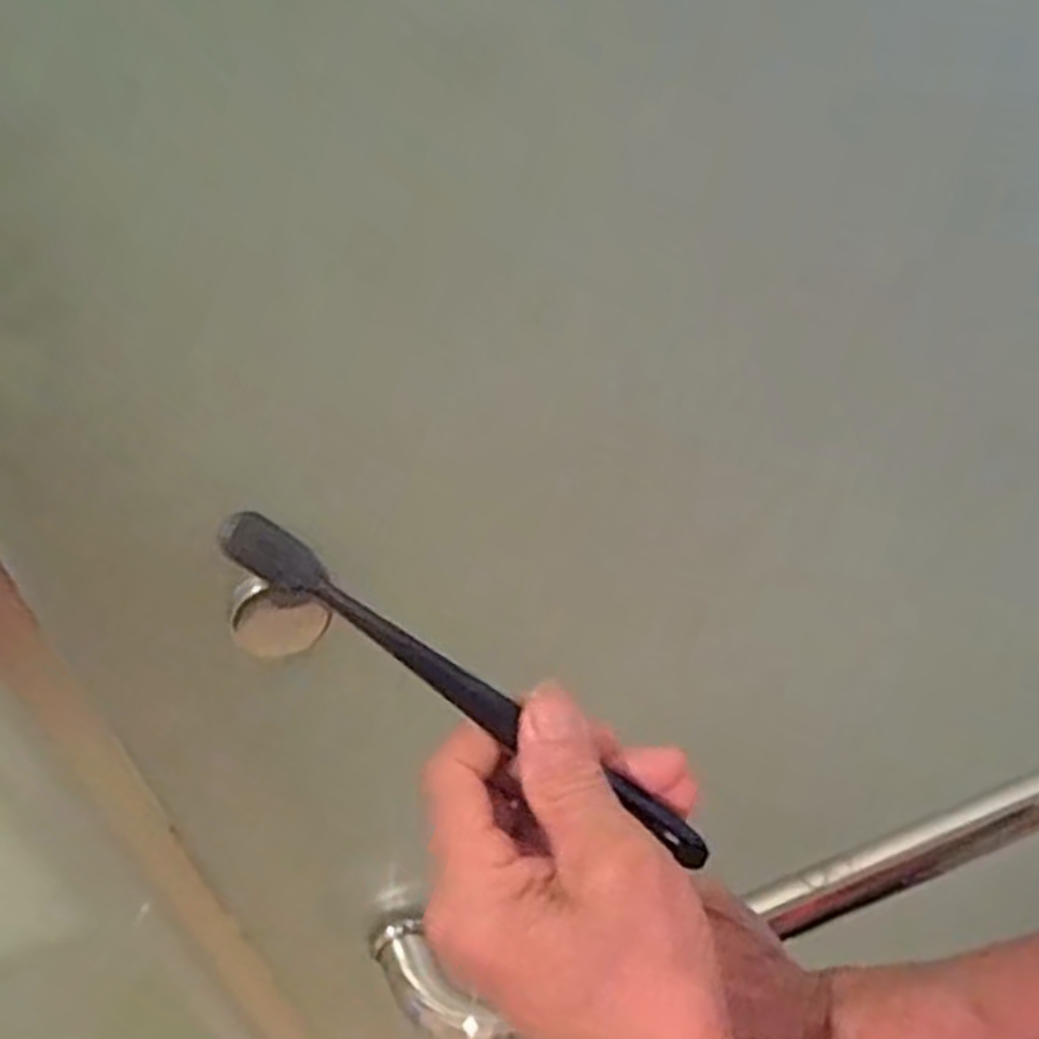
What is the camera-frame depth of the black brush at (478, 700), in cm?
26.6
